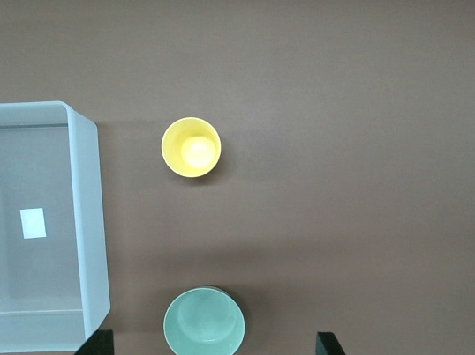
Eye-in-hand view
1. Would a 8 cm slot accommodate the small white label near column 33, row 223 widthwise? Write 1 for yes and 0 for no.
1
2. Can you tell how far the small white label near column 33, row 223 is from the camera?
52.8 cm
